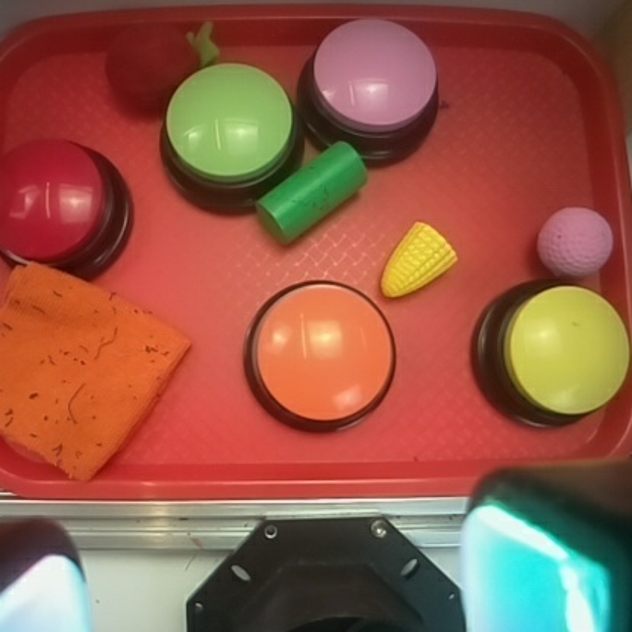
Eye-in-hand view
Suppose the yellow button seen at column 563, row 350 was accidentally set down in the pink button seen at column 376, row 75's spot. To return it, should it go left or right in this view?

Right

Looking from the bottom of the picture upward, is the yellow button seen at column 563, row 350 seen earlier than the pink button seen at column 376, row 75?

Yes

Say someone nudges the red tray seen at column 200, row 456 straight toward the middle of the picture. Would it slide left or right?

Right

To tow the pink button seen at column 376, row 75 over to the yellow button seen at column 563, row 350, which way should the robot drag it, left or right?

Right

